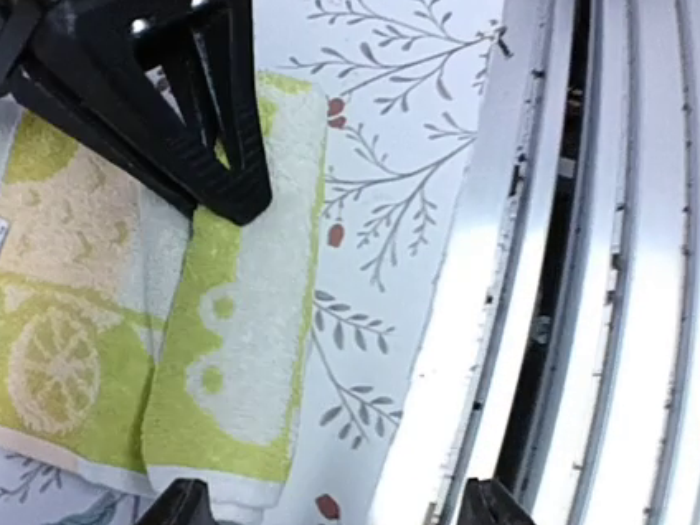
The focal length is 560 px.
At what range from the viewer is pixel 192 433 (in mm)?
138

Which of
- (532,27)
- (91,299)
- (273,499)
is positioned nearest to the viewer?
(273,499)

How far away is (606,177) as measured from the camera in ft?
0.647

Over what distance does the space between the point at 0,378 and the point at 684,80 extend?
29.5cm

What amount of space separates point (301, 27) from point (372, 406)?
0.153 m

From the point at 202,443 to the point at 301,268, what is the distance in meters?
0.059

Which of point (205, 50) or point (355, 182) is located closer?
point (205, 50)

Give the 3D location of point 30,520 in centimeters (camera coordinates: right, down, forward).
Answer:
(-10.4, 8.7, 15.2)

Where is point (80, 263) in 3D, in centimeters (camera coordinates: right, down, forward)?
(-8.7, 0.1, 16.7)

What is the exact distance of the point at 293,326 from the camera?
0.157 m

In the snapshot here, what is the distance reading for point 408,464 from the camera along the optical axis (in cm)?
16.5

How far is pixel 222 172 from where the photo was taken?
149 mm

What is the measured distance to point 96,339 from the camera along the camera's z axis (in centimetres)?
16.1

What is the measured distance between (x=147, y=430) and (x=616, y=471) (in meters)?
0.143

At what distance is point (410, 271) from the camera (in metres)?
0.184

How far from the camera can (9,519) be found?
5.96 inches

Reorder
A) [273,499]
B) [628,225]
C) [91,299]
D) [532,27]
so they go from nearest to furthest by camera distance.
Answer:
[273,499], [91,299], [628,225], [532,27]

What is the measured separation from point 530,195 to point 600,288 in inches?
1.87

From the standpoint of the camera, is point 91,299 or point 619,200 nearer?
point 91,299

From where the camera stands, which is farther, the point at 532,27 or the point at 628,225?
the point at 532,27

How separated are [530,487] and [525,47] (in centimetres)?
17.4

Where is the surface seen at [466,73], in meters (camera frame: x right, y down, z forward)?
(0.047, -0.075, 0.212)

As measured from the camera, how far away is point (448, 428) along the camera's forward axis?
0.170m
